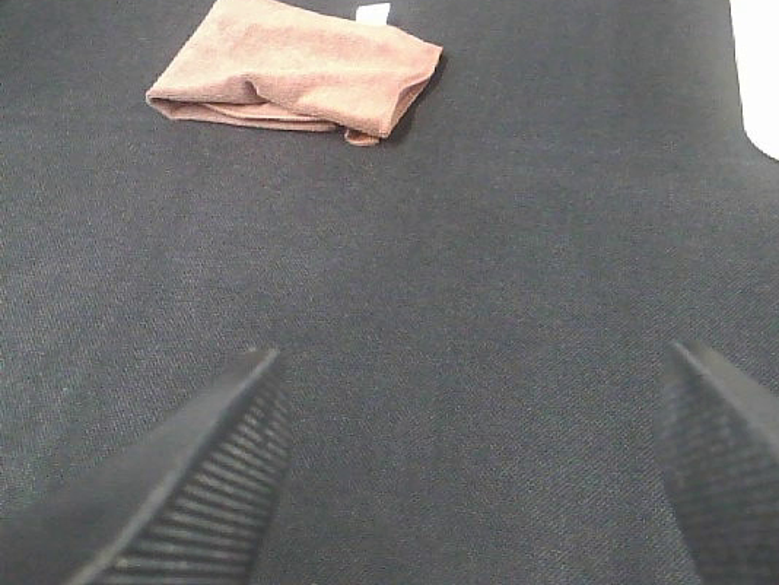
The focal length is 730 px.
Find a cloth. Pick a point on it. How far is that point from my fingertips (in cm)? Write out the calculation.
Where the fingertips would meet: at (468, 399), depth: about 12.0 cm
Cloth: at (267, 63), depth: about 52.9 cm
Forward = object depth - fingertip depth = 52.9 - 12.0 = 40.9 cm
Right of the fingertips: about -14.4 cm
Down from the fingertips: about -13.7 cm
Straight-line distance = sqrt(forward^2 + right^2 + down^2) = sqrt(40.9^2 + (-14.4)^2 + (-13.7)^2) = 45.5 cm
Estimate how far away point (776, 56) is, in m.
0.524
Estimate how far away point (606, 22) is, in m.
0.573
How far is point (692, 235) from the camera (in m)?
0.437
